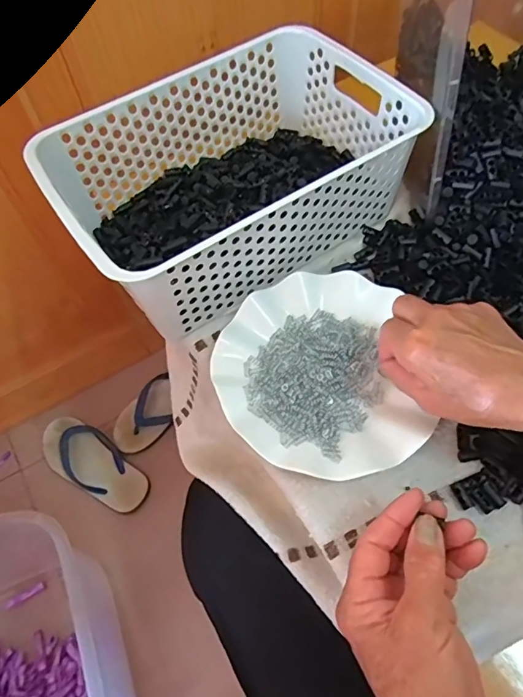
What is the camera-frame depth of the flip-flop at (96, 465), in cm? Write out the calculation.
Edge pixels: (44, 430), (147, 496)
Physical span across the line of sight ≈ 22.4 cm
Apparent span = √((147 - 44)² + (496 - 430)²) = 122 px
Focal length ≈ 480 px
Distance from the camera = focal length · physical span / apparent span = 480 · 22.4 / 122 = 88.1 cm
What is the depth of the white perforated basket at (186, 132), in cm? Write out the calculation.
Edge pixels: (87, 256), (390, 75)
Physical span across the line of sight ≈ 33.6 cm
Apparent span = √((390 - 87)² + (256 - 75)²) = 353 px
Distance from the camera = focal length · physical span / apparent span = 480 · 33.6 / 353 = 45.7 cm
